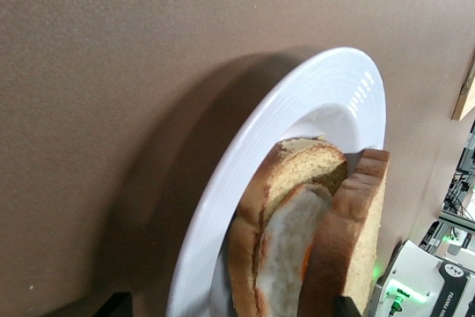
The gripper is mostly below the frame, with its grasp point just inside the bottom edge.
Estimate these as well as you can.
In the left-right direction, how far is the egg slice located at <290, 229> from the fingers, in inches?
1.2 in right
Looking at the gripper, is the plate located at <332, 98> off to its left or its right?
right
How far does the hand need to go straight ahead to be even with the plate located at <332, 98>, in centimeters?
about 2.6 cm
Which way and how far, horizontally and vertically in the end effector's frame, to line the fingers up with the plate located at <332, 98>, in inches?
2.0 in right, 4.2 in up
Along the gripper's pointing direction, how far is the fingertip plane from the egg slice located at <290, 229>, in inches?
about 1.0 in
